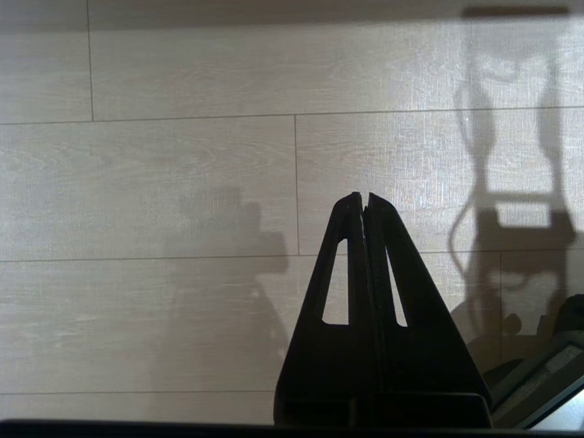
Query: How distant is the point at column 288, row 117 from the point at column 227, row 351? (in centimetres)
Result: About 34.4 cm apart.
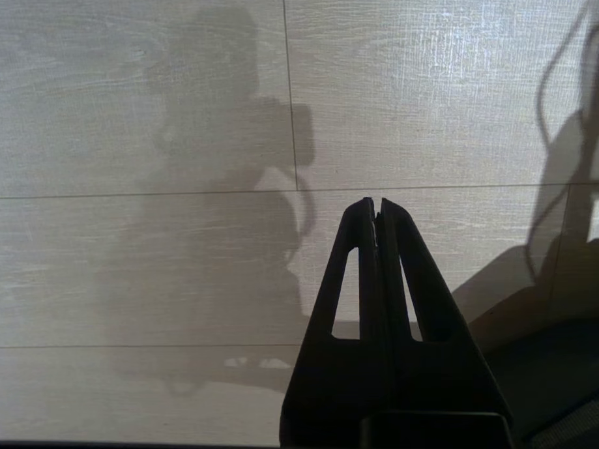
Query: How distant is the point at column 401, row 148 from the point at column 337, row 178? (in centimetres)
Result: About 7.0 cm apart.
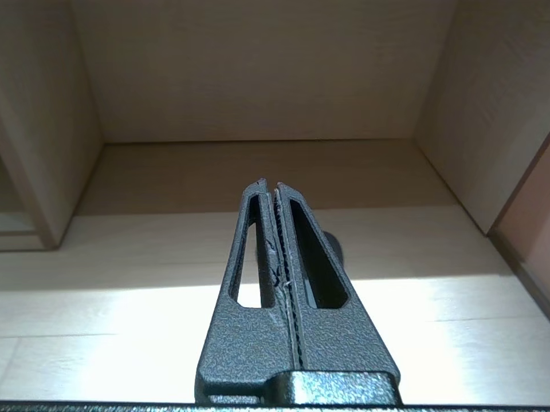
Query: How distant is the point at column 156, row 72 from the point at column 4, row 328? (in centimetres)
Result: About 85.2 cm apart.
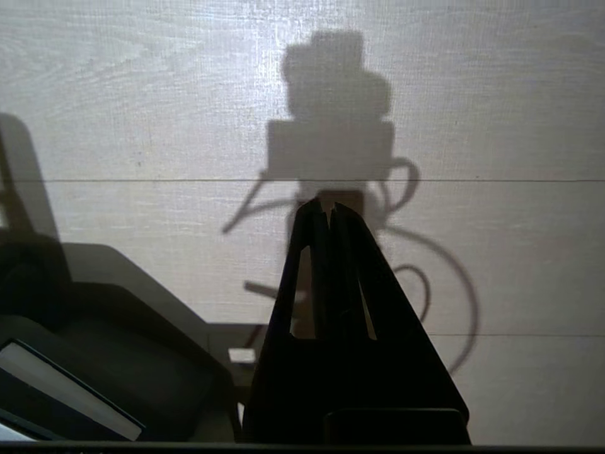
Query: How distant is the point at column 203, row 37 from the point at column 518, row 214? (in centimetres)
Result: About 37.9 cm apart.
